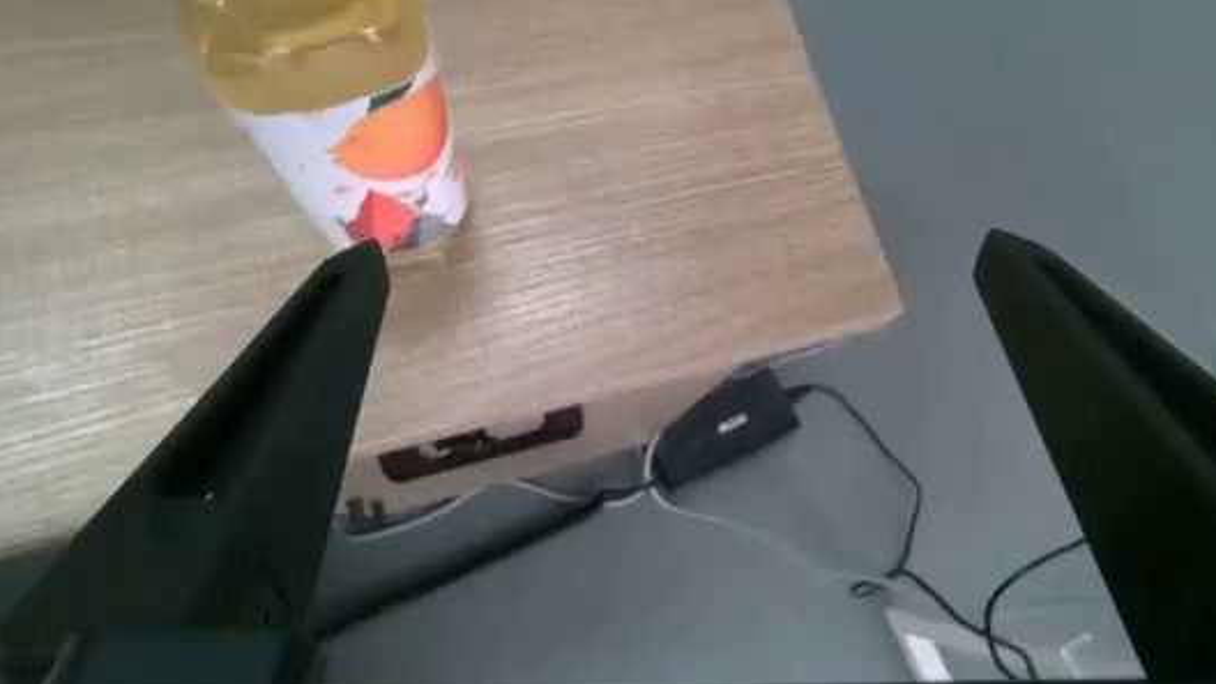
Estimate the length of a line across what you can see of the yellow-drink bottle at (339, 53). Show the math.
Actual size ≈ 5.8 cm
Opposite edges: (211, 88), (429, 29)
Apparent size = √((429 − 211)² + (88 − 29)²) = 226 px
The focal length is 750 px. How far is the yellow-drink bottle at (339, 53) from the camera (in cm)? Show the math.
Depth = focal length × actual size / apparent size = 750 × 5.8 / 226 = 19.2 cm
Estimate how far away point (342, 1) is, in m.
0.18
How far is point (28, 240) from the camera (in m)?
0.30
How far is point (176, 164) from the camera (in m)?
0.32
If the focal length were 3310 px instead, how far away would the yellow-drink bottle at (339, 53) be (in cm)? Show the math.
Depth = focal length × actual size / apparent size = 3310 × 5.8 / 226 = 84.9 cm
